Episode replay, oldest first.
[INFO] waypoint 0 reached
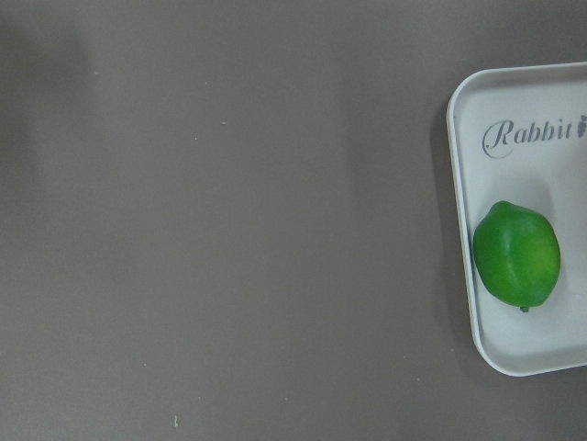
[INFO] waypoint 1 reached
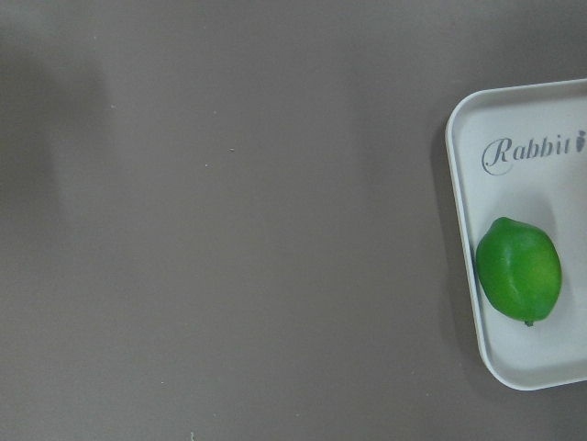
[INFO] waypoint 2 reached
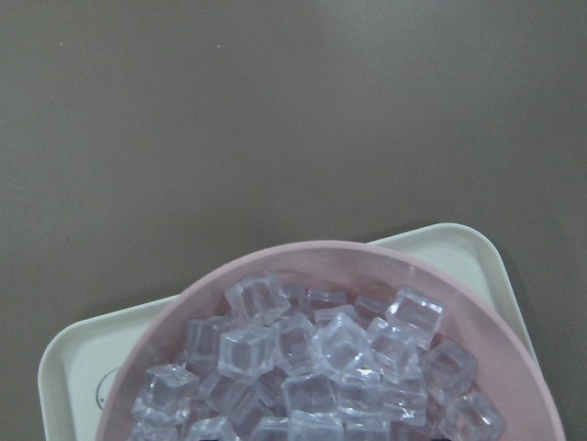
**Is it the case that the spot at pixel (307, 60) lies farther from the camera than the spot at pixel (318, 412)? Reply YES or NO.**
YES

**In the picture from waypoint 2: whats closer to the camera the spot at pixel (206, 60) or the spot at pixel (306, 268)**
spot at pixel (306, 268)

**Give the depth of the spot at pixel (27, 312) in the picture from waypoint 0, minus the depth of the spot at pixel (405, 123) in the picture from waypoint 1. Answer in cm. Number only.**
-4.5

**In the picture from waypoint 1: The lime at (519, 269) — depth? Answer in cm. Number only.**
28.2

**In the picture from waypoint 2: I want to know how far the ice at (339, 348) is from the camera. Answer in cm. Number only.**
21.8

